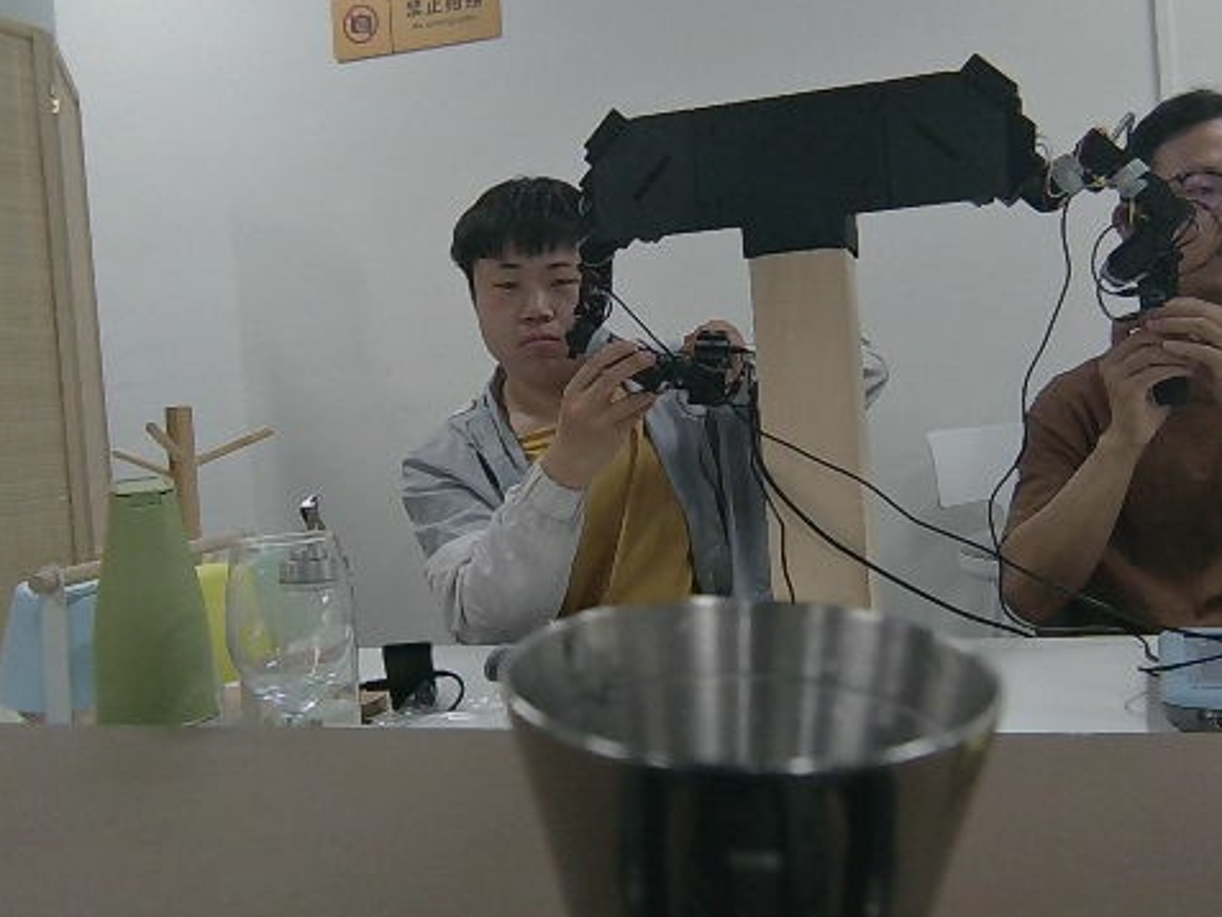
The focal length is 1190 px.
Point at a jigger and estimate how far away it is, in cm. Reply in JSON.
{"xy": [716, 908], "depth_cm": 21.7}
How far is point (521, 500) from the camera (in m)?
1.335
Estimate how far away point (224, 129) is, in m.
2.720
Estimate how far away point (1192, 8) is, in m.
2.206
